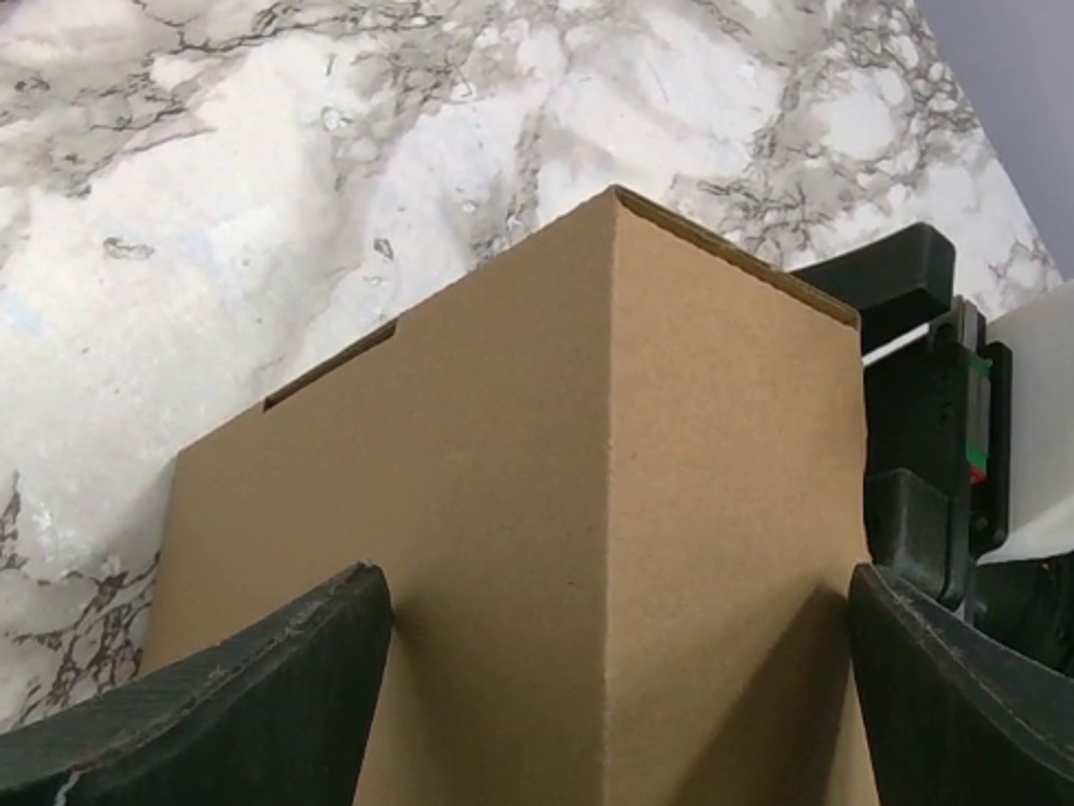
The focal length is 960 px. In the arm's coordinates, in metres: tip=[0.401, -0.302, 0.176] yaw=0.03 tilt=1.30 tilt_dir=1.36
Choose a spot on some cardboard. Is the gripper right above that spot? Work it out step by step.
Cardboard: pixel (578, 449)
Going straight down, the gripper lands at: (263, 678)
Offset right in the image ~ -0.021 m, ignoring height (the point only appears right of the landing spot because of the viewpoint)
Offset up in the image ~ 0.013 m
Image right, in the arm's axes = (cos(yaw), sin(yaw)) = (cos(0.03), sin(0.03)) = (1.000, 0.030)
Image up, in the arm's axes = (-sin(yaw), cos(yaw)) = (-0.030, 1.000)
Move = offset right * image right + offset up * image up = -0.021 * (1.000, 0.030) + 0.013 * (-0.030, 1.000) = (-0.021, 0.012) m
New position = tip + move = (0.401, -0.302) + (-0.021, 0.012) = (0.380, -0.290) m
Length of the move = sqrt((-0.021)**2 + 0.012**2) = 0.024 m
Lined up (within 0.02 m)? 0.024 >= 0.02, so no
